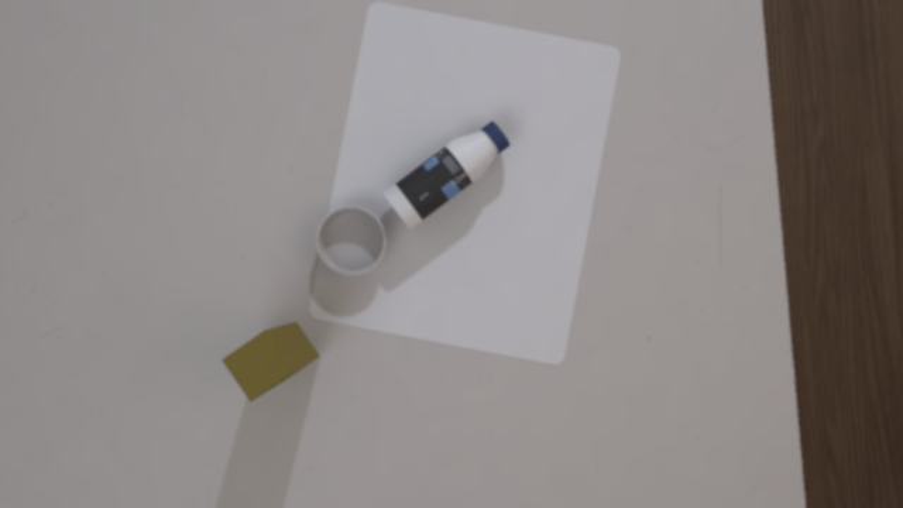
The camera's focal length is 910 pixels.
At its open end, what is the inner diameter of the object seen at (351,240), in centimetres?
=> About 6.3 centimeters
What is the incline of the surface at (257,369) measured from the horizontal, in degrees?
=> About 0 deg
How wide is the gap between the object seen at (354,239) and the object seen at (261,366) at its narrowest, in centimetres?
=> About 6.3 centimeters
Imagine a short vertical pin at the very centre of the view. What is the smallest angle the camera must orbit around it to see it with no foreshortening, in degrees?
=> About 88 deg
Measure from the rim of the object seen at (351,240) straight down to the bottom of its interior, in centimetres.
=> About 2.0 centimeters
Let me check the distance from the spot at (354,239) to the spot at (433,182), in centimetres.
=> About 10.2 centimeters
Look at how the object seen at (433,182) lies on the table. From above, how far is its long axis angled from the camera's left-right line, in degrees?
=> About 37 deg
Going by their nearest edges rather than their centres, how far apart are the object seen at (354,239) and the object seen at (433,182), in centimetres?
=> About 1.8 centimeters
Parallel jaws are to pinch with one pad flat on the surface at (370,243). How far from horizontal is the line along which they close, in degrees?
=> About 90 deg
